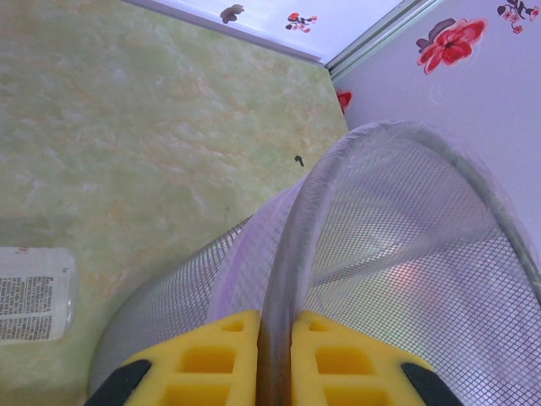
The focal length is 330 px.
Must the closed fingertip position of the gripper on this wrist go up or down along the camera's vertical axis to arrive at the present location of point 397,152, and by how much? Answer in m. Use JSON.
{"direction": "up", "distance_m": 0.058}

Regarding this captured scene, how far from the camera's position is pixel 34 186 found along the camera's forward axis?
300 mm

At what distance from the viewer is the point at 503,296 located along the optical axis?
0.801 ft

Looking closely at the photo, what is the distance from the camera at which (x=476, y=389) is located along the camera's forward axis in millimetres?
241

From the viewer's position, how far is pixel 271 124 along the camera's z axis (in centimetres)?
54.5

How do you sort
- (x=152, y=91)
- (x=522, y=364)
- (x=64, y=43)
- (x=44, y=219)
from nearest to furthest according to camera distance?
(x=522, y=364)
(x=44, y=219)
(x=64, y=43)
(x=152, y=91)

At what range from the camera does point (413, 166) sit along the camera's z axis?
8.17 inches

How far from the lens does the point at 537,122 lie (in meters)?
0.53

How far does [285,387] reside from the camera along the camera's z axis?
0.254ft

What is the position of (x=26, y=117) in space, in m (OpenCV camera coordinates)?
(-0.233, -0.081, 0.314)

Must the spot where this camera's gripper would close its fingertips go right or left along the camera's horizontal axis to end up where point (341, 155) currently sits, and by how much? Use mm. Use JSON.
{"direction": "right", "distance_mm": 26}

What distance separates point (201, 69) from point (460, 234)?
0.40 m

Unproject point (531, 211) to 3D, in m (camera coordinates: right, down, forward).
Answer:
(0.432, 0.014, 0.544)

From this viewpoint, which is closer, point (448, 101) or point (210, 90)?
point (210, 90)

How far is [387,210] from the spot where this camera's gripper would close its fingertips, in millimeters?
158

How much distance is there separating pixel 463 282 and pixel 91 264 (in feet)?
1.06

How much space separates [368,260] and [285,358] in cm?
18.6

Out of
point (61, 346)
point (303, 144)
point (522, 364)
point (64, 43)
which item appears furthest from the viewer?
point (303, 144)

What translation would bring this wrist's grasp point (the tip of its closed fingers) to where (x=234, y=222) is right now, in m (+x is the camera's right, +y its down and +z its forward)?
(-0.048, -0.004, 0.338)

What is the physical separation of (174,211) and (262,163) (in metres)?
0.17

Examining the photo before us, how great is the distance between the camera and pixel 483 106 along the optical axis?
58.0 centimetres

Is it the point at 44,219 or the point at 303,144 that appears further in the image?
the point at 303,144

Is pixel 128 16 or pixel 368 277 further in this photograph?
pixel 128 16

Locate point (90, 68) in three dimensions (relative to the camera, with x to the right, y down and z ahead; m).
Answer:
(-0.204, -0.152, 0.372)

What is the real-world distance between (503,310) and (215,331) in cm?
25.4

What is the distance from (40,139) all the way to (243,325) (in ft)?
1.08

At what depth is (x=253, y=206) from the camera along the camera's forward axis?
18.21 inches
